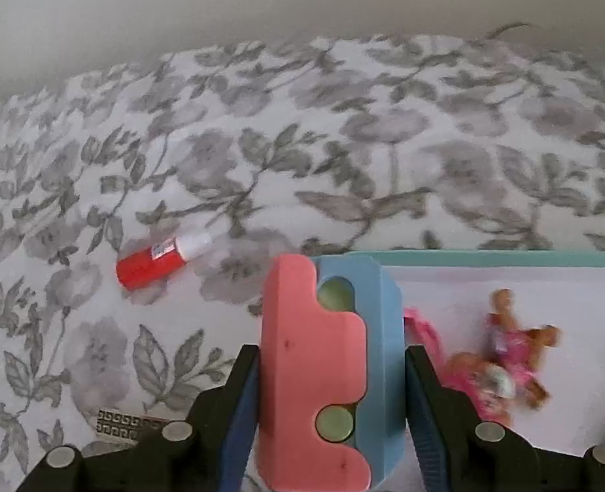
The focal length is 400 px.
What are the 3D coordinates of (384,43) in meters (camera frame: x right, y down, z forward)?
(0.087, -0.221, 0.393)

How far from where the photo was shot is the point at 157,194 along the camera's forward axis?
334 millimetres

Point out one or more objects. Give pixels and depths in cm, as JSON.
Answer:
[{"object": "red bottle", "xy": [161, 262], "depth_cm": 27.5}, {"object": "patterned square", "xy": [125, 427], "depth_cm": 21.4}]

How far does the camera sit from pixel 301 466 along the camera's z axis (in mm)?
98

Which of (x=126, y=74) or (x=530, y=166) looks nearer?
(x=530, y=166)

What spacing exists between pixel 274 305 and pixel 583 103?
36.2 cm

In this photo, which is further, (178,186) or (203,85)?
(203,85)

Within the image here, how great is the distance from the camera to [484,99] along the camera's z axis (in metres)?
0.319

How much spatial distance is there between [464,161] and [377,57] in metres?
0.169

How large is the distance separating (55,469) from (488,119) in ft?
1.166

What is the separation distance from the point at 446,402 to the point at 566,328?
169mm

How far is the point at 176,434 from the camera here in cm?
7.8

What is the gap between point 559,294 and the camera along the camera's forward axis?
21.3 cm

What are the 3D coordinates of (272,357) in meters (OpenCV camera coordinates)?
(-0.009, 0.031, 0.110)

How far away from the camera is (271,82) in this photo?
0.389m

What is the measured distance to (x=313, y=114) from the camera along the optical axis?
0.346m

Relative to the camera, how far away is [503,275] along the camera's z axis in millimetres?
223

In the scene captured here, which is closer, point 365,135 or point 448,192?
point 448,192
